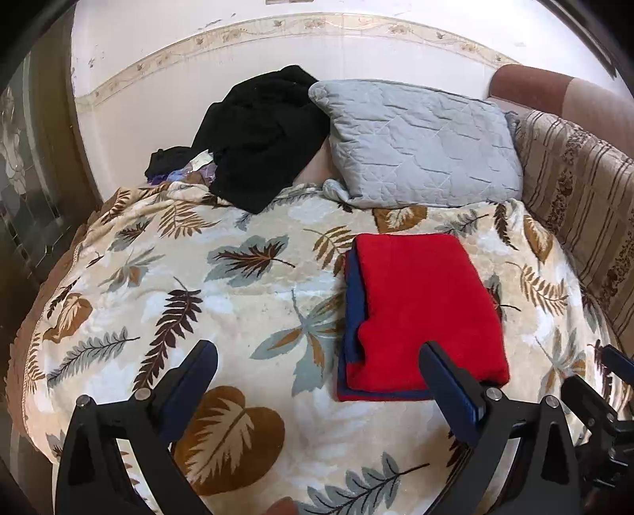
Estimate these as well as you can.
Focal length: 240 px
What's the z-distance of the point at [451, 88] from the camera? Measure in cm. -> approx. 62.7 cm
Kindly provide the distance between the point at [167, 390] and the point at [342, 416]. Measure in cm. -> approx. 19.3 cm
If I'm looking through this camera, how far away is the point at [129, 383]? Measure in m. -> approx. 0.214 m
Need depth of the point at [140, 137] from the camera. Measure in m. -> approx. 0.731 m
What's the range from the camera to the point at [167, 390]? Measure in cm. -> approx. 6.7 cm
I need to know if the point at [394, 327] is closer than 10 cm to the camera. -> no
